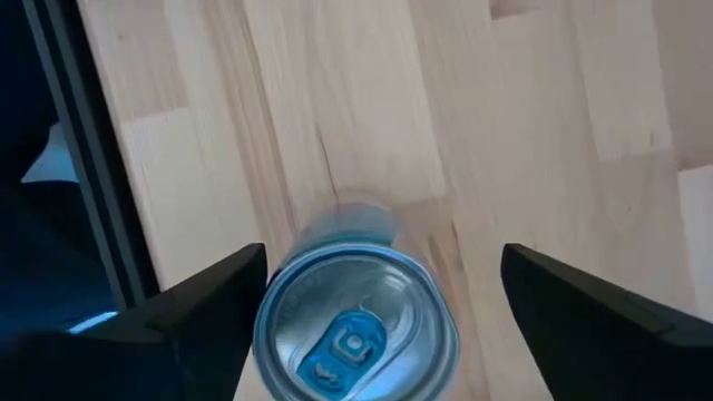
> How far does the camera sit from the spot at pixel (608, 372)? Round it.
The spot at pixel (608, 372) sits about 7 centimeters away.
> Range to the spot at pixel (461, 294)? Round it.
22 centimeters or so.
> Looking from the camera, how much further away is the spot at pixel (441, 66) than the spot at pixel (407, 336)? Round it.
12 centimeters, approximately.
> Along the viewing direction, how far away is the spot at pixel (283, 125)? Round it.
22 centimeters, roughly.
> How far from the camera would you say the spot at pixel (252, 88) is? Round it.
Approximately 22 centimeters.
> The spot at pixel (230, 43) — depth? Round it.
Somewhere near 22 centimeters.
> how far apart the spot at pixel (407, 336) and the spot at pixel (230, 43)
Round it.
Somewhere around 20 centimeters.
